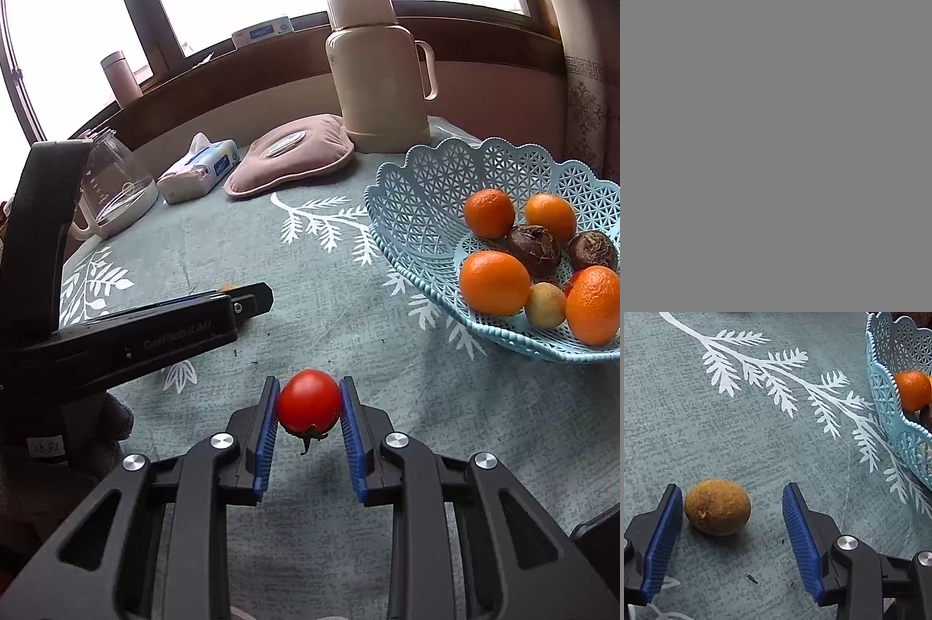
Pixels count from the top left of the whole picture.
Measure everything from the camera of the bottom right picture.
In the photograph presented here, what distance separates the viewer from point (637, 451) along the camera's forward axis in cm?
12.6

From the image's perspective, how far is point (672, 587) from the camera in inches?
4.15

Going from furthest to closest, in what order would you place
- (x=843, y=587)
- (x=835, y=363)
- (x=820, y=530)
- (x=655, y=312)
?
(x=835, y=363) → (x=655, y=312) → (x=820, y=530) → (x=843, y=587)

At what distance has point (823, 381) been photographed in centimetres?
21.5

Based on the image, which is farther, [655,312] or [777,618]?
[655,312]

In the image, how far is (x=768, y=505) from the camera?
0.143 meters

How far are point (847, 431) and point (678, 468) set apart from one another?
0.395ft

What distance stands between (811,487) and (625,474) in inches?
3.95

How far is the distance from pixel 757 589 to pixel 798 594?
0.069 feet

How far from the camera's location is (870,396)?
0.749 feet

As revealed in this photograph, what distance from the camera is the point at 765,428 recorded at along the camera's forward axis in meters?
0.166

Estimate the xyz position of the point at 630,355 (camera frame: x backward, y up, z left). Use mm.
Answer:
(-151, 70, 94)

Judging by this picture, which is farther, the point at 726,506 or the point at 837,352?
the point at 837,352

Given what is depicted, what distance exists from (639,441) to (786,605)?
0.110 meters

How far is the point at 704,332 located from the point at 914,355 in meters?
0.223

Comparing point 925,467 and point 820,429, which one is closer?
point 925,467

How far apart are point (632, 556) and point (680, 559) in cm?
4.2

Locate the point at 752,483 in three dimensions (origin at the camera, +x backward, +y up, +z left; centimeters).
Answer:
(-14.6, -0.9, 1.3)

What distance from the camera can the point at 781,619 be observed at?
117mm

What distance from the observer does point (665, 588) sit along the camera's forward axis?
0.341 ft

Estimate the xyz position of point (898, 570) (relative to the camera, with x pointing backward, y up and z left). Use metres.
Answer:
(-0.082, -0.036, -0.041)

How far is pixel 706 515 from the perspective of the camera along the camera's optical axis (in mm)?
110

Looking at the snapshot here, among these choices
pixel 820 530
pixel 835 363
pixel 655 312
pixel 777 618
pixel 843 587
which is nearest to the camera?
pixel 843 587
